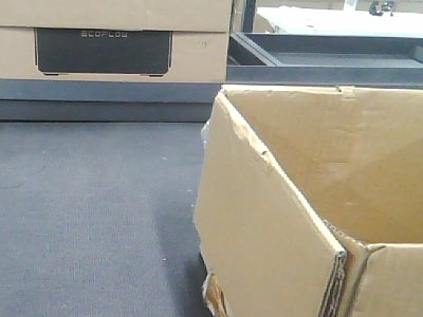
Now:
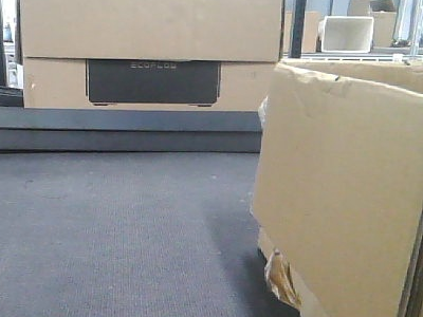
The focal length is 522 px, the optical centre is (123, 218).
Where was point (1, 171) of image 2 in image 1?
out of view
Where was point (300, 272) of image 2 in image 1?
[231, 306]
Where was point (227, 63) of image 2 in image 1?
[179, 33]
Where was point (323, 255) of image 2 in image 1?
[247, 304]
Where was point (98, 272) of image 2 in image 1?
[52, 286]
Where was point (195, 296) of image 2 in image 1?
[139, 314]
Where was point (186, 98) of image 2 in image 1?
[138, 68]
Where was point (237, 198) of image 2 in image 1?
[183, 186]
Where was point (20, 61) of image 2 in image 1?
out of view
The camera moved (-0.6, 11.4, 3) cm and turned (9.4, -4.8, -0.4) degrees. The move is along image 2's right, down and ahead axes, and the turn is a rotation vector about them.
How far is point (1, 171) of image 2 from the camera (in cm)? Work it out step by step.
In image 1: out of view, so can't triangulate
Depth by eye ~ 90.9 cm
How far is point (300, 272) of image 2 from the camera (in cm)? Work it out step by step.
In image 1: (231, 306)
Lens distortion: small
With the camera's turn undone = (231, 306) rotated by (-9.4, 4.8, 0.4) degrees = (282, 401)
Shift in y = 401 - 272 = 129 px
Pixels from centre = 401 - 218 = 183 px
Depth = (focal length * move down - pixels from centre * move ahead) / shift = (522 * 11.4 - 183 * 3) / 129 = (5950.8 - 549) / 129 = 5401.8 / 129 = 41.9 cm
